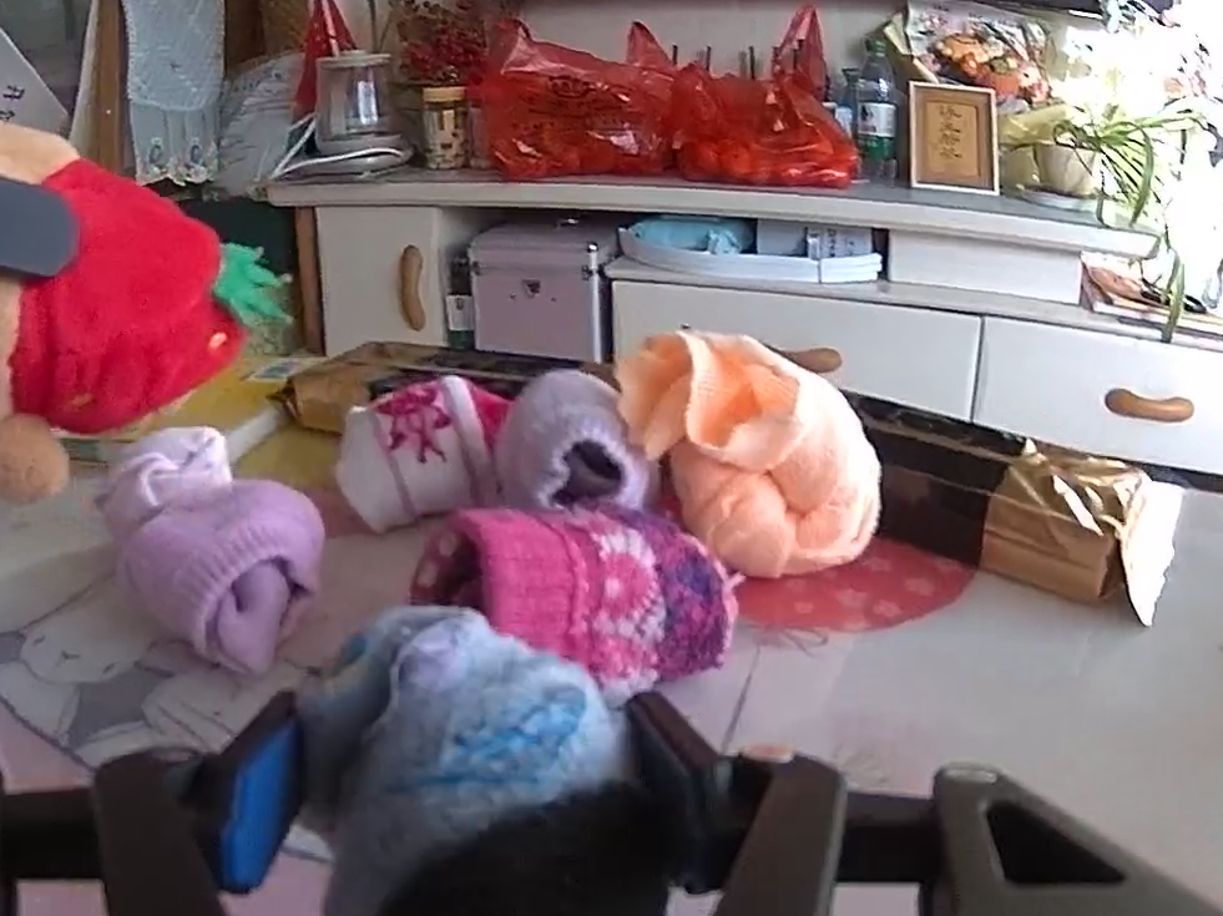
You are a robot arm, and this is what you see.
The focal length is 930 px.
1. Hey, how wide's the pink towel near (766, 448)? Use m. Roughly is fine. Tell me briefly.
0.07 meters, roughly.
